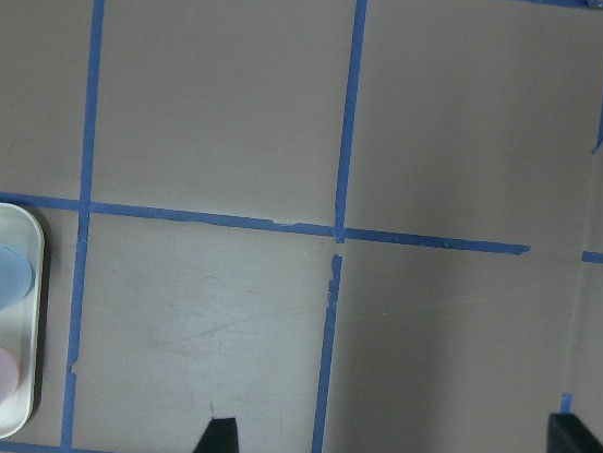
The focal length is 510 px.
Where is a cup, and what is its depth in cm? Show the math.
Pixel: (14, 267)
Endpoints: (16, 250), (16, 301)
Span in the image = 301 - 250 = 51 px
Real span ≈ 4.7 cm
Depth = focal length · real span / span in the image = 510 · 4.7 / 51 = 47.0 cm
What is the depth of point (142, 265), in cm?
47.9
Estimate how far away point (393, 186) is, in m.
0.480
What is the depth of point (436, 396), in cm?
49.5
